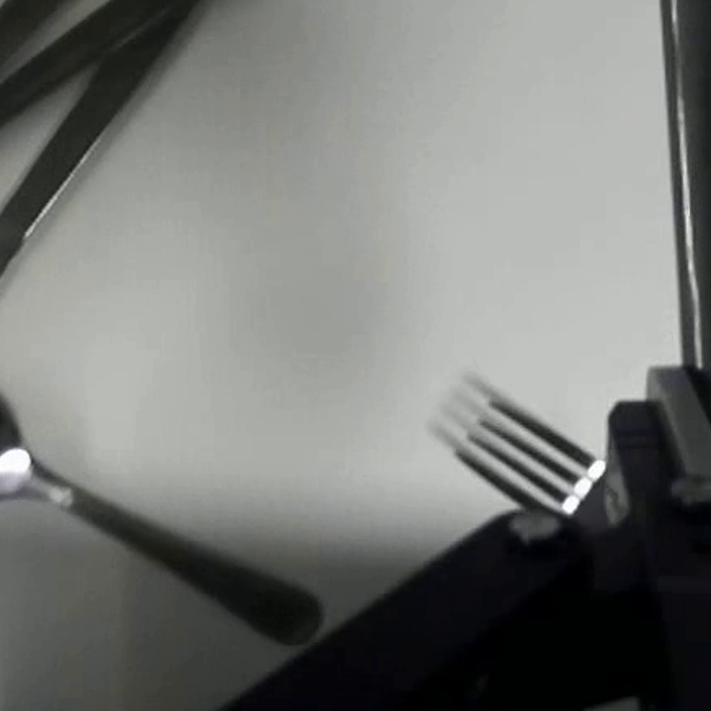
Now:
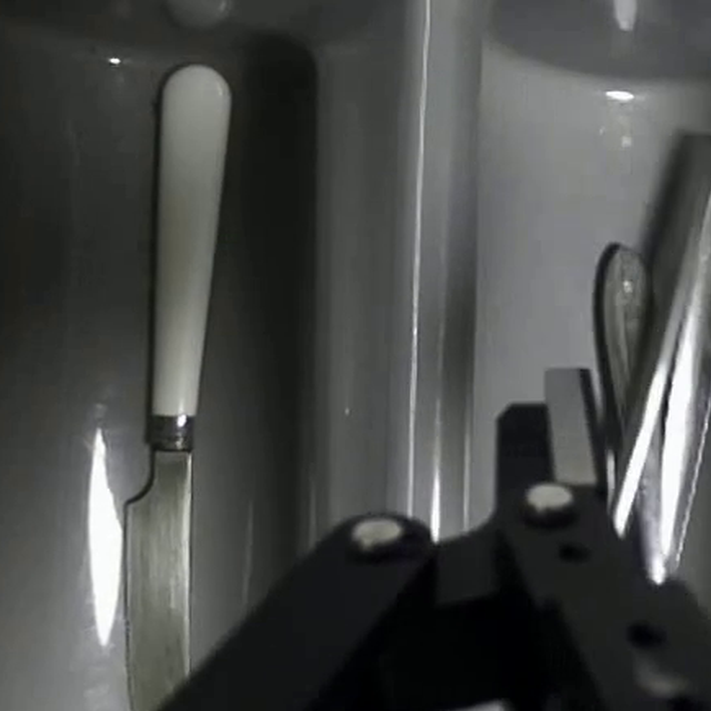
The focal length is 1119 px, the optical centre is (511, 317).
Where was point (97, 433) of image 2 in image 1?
out of view
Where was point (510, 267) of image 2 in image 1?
out of view
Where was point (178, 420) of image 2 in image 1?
out of view
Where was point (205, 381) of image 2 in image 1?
out of view
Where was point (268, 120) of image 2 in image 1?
out of view
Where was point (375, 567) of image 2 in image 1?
on the gripper
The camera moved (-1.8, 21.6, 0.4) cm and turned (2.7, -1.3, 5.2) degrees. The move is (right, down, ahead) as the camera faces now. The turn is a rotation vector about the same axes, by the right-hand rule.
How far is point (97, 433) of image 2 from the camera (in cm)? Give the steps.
Match in image 1: out of view, so can't triangulate
Depth by eye: about 29.9 cm
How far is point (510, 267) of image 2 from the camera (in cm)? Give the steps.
Match in image 1: out of view, so can't triangulate
Depth by eye: about 31.7 cm
